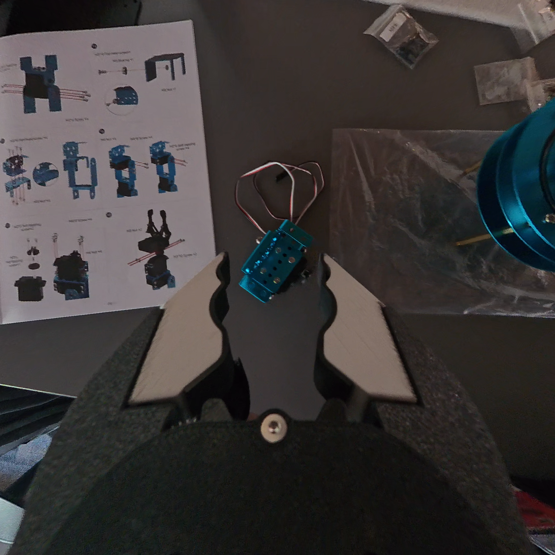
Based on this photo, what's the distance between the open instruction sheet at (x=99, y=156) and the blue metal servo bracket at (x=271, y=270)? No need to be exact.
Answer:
21 centimetres.
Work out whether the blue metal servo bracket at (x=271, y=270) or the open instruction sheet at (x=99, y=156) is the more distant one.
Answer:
The open instruction sheet.
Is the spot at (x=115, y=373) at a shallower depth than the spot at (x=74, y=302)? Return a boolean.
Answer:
True
